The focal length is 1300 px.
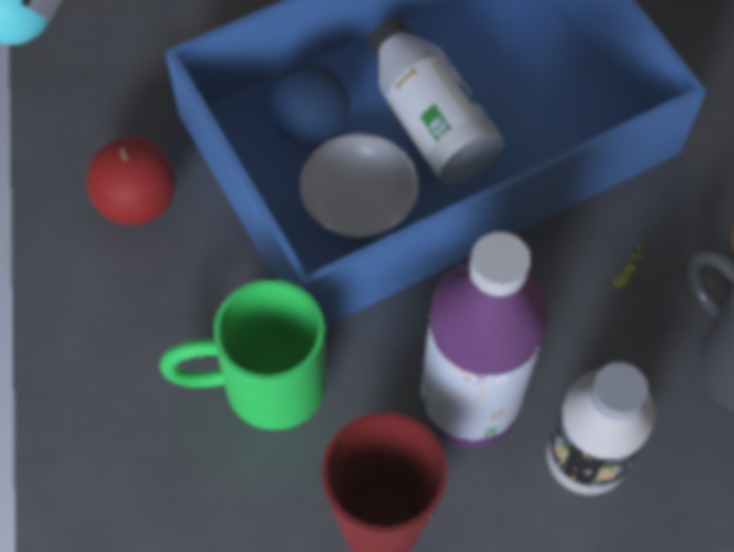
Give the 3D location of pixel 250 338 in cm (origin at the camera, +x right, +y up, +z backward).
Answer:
(-7.6, -4.1, -84.6)

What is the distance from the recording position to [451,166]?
888 millimetres

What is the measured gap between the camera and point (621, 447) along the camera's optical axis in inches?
29.29

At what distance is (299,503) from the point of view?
81.1 cm

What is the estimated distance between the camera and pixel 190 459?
0.824 meters

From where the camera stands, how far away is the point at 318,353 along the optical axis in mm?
775

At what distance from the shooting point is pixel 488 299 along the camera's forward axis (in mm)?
682

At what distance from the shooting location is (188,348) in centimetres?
78.0

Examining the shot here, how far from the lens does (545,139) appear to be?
93.3cm

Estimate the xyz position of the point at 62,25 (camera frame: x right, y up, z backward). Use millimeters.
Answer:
(-228, 187, -979)
